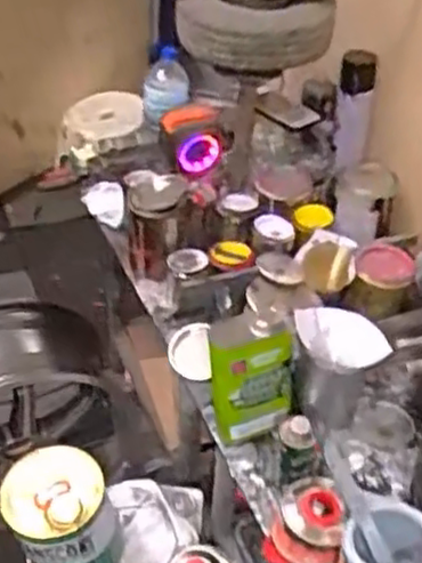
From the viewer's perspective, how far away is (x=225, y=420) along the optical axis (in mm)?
1099

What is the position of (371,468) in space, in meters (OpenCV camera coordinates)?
(0.227, 0.263, 1.099)

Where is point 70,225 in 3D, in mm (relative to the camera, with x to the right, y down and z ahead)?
(-387, -149, 2233)

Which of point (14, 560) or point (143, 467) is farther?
point (143, 467)

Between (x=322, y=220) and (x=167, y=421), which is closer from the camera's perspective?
(x=322, y=220)

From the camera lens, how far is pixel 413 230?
1.47m

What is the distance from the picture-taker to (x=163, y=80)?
4.778ft

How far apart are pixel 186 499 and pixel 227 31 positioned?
798mm

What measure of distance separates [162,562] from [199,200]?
0.61m

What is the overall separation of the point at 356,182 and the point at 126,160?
42.1cm

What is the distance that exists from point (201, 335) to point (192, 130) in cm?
38.0

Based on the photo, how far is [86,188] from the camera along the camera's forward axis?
1.59 meters

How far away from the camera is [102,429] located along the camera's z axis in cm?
148.8

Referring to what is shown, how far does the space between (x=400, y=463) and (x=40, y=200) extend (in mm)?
1455

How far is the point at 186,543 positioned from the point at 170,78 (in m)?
0.80

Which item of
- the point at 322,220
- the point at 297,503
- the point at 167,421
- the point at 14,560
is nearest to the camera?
the point at 297,503

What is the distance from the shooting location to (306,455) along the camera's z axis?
3.286 feet

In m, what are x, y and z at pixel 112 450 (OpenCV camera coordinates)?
(-0.223, 0.380, 1.760)

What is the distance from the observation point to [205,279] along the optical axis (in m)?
1.27

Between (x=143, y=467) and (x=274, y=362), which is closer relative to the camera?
(x=274, y=362)

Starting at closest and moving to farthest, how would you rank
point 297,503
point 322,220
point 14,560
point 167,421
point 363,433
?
point 297,503, point 363,433, point 322,220, point 14,560, point 167,421

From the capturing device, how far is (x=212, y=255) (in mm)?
1300

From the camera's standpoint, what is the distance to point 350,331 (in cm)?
109.1
